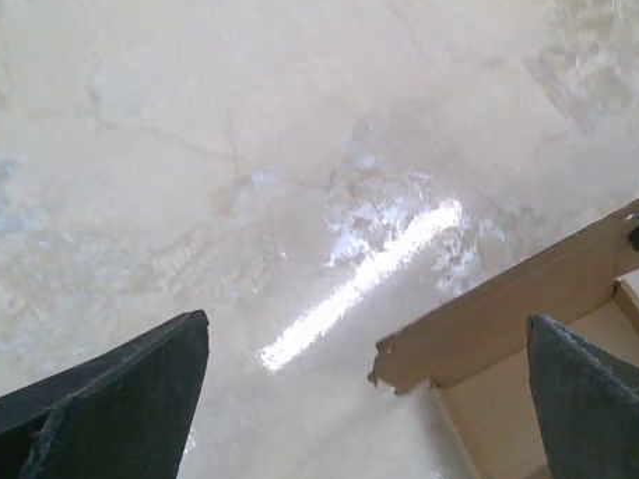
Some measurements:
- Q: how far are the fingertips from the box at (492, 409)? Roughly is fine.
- ~0.22 metres
